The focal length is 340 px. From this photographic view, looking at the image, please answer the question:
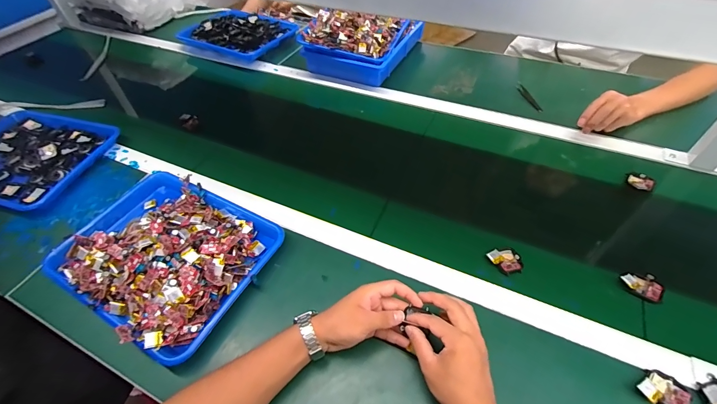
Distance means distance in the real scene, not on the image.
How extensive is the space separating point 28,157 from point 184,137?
11.85 inches

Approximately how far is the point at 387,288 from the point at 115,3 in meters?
1.238

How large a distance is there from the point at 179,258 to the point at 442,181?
3.162 ft

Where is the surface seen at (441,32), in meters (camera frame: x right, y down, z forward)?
(0.575, -1.166, 2.322)

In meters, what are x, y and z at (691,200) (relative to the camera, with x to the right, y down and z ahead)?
(0.685, -0.002, 0.693)

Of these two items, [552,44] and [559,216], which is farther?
[559,216]

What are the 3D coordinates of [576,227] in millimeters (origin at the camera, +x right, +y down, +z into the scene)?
(811, 94, 1255)

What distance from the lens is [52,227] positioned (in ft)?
2.046

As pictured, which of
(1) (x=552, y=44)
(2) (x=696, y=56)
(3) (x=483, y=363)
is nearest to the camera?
(2) (x=696, y=56)

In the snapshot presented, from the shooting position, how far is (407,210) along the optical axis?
0.607 metres

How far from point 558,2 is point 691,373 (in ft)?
1.559

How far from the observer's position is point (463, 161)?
121.2cm

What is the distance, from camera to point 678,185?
0.698 metres

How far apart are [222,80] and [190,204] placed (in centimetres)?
133.4

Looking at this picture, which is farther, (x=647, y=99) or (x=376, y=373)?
(x=647, y=99)

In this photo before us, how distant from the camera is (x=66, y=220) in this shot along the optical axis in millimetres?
635

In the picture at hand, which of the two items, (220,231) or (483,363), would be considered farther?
(220,231)

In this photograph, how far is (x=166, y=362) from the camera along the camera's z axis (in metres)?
0.440

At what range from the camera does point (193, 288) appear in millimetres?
483

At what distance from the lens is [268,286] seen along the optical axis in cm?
52.9

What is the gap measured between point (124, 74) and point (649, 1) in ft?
4.930

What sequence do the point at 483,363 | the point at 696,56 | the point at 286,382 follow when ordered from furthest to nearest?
the point at 286,382 → the point at 483,363 → the point at 696,56

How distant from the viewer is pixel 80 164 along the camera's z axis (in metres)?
0.692
